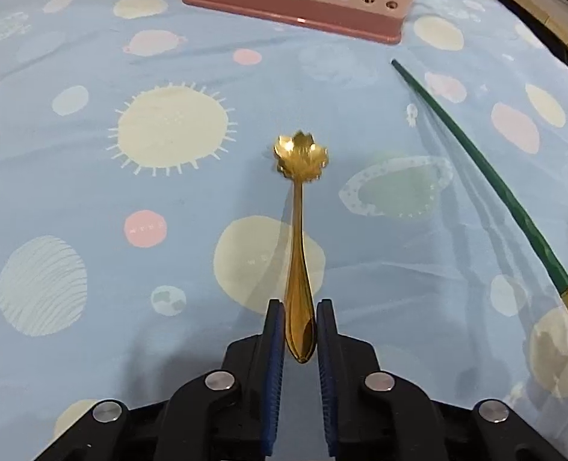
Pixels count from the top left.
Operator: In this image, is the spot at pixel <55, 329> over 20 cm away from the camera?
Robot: nope
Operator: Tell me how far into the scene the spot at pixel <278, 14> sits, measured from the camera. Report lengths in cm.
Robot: From the lens, the spot at pixel <278, 14> is about 25.1 cm away.
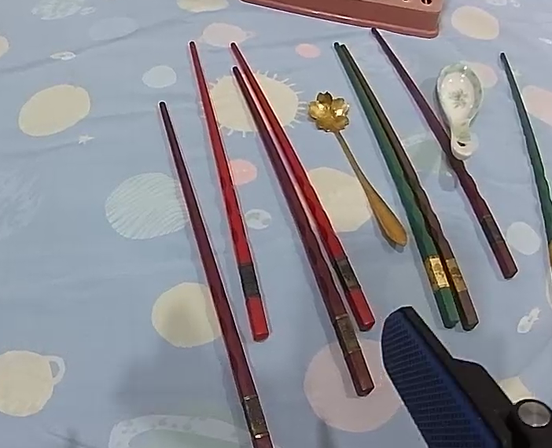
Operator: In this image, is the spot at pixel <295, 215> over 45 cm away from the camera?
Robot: nope
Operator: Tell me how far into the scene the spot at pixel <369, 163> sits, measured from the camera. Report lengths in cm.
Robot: From the lens, the spot at pixel <369, 163> is about 29.5 cm away.
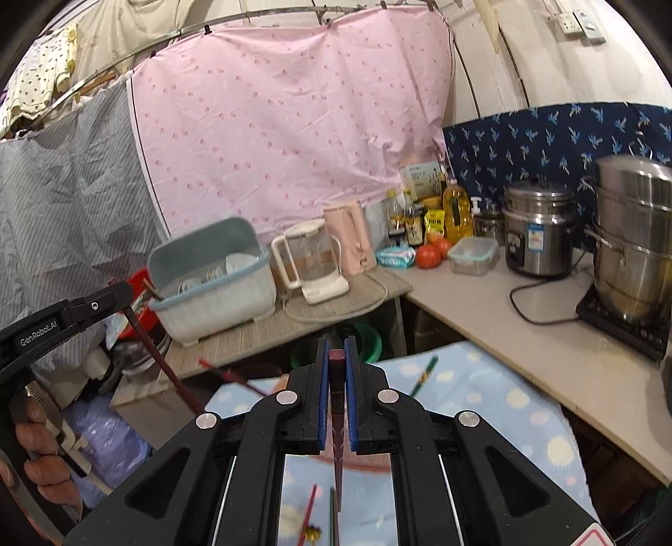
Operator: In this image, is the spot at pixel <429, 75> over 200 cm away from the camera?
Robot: nope
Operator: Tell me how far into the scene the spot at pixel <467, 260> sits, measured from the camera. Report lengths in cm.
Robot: From the lens, the spot at pixel <467, 260> is about 71.9 cm away.
